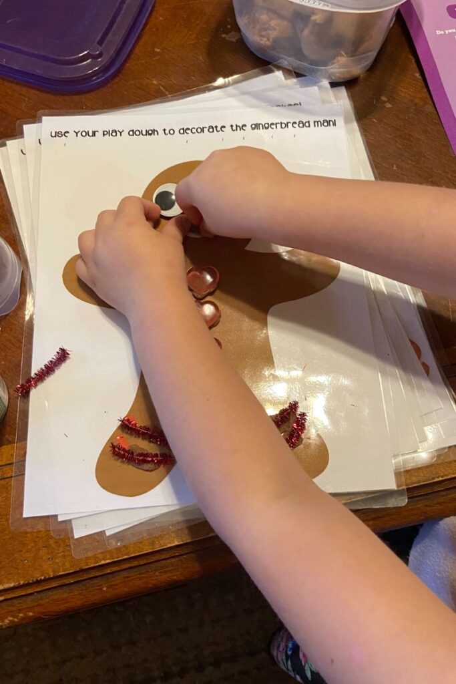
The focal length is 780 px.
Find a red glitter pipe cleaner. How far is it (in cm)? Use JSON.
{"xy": [141, 456], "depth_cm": 46.3}
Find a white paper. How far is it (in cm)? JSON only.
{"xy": [110, 324], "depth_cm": 49.4}
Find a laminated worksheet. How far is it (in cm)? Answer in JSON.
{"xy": [240, 303], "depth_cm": 49.9}
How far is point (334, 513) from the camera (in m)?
0.403
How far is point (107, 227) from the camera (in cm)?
49.2
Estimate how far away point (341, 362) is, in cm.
48.8
